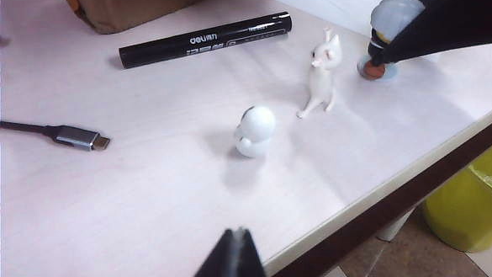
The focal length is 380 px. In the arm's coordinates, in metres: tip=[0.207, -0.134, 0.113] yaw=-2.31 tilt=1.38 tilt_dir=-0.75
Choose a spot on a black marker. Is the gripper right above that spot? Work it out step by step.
Black marker: at (206, 39)
Going straight down, the gripper lands: below the picture
Error right in the picture ≈ -0.042 m
Error up in the picture ≈ 0.203 m
Picture right, in the arm's axes = (cos(yaw), sin(yaw)) = (cos(-2.31), sin(-2.31)) = (-0.674, -0.739)
Picture up, in the arm's axes = (-sin(yaw), cos(yaw)) = (0.739, -0.674)
Move = error right × picture right + error up × picture up = -0.042 × (-0.674, -0.739) + 0.203 × (0.739, -0.674) = (0.178, -0.106) m
Target = tip + move = (0.207, -0.134) + (0.178, -0.106) = (0.385, -0.240) m
Distance to move = √(0.178² + (-0.106)²) = 0.207 m
Lined up (within 0.02 m)? 0.207 ≥ 0.02, so no
